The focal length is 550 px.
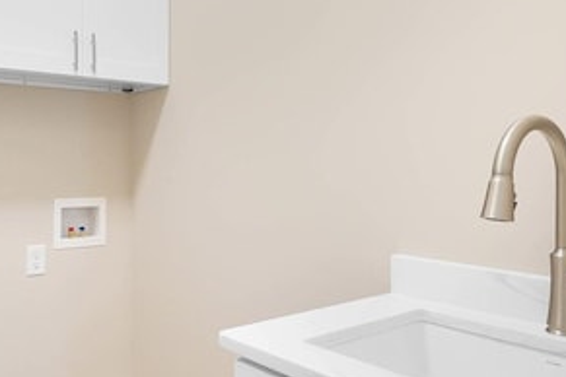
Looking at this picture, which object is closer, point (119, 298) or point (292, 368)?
point (292, 368)

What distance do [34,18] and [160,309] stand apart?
1.26m

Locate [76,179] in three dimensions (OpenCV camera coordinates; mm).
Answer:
(-881, -36, 2198)

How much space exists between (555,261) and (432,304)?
31cm

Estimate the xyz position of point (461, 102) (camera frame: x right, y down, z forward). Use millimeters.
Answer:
(398, -205, 1415)

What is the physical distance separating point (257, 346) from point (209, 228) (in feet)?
3.57

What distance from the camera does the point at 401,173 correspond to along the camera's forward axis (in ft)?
4.99

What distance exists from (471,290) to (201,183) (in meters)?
1.04

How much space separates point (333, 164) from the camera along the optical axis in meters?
1.67

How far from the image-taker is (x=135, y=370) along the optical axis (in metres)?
2.39

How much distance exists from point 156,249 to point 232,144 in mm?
635

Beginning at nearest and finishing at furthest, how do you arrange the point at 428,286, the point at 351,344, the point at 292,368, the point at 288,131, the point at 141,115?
1. the point at 292,368
2. the point at 351,344
3. the point at 428,286
4. the point at 288,131
5. the point at 141,115

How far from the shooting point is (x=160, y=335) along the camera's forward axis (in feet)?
7.42

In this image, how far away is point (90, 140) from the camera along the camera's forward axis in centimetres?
224

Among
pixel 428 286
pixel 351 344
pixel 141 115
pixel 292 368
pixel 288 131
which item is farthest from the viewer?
pixel 141 115

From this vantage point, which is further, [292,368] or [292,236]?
[292,236]

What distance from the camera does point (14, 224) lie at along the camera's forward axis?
2.00 meters

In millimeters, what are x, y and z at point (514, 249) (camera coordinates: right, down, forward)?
(476, 132, 1334)

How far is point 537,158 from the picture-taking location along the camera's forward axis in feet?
4.29

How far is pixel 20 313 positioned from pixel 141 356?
22.9 inches

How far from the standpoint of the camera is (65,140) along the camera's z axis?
2156 millimetres

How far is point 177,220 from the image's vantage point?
2.17m

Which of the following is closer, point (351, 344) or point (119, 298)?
point (351, 344)
